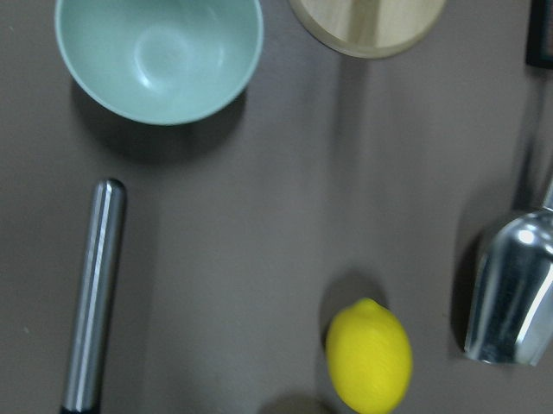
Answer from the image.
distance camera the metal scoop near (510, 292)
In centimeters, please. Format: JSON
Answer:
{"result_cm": 33.8}
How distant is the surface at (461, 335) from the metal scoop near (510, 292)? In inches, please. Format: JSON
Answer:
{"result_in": 2.4}
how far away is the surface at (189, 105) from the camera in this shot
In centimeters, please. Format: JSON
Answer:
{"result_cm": 31.0}
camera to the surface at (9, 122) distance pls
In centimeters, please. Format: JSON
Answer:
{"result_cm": 30.6}
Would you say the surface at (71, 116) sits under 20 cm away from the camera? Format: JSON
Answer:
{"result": false}
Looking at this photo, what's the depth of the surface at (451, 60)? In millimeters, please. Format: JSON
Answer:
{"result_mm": 362}
